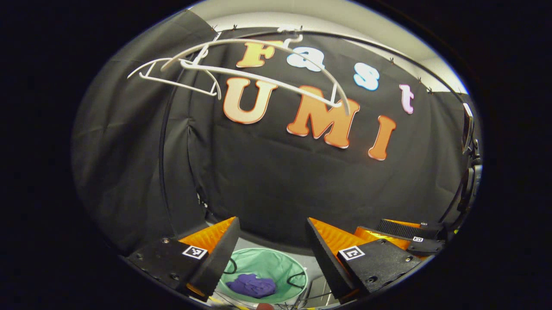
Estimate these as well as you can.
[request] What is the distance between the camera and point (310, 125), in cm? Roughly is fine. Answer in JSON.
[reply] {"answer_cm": 68}
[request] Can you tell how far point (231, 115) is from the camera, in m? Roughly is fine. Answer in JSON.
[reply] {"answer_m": 0.75}
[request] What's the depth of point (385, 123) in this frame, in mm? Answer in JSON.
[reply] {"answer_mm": 588}
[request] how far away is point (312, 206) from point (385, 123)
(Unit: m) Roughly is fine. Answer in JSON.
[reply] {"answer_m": 0.72}
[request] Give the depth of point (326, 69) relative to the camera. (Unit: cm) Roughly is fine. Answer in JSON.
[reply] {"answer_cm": 59}
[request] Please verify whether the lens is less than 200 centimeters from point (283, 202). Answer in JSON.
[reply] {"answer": true}
